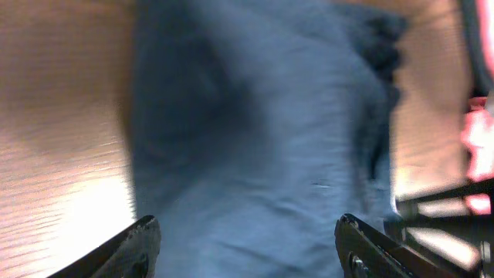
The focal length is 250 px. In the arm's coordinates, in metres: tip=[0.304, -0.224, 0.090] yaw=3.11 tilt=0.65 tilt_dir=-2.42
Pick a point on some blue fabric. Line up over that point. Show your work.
Blue fabric: at (262, 132)
Spot straight below the gripper: (180, 181)
Error right in the picture ≈ 0.069 m
Error up in the picture ≈ 0.037 m
Picture right, in the arm's axes = (cos(yaw), sin(yaw)) = (cos(3.11), sin(3.11)) = (-1.000, 0.032)
Picture up, in the arm's axes = (-sin(yaw), cos(yaw)) = (-0.032, -1.000)
Move = error right × picture right + error up × picture up = 0.069 × (-1.000, 0.032) + 0.037 × (-0.032, -1.000) = (-0.070, -0.035) m
Target = tip + move = (0.304, -0.224) + (-0.070, -0.035) = (0.234, -0.259) m
Length of the move = √((-0.070)² + (-0.035)²) = 0.078 m
Already lined up (within 0.02 m)? 0.078 ≥ 0.02, so no
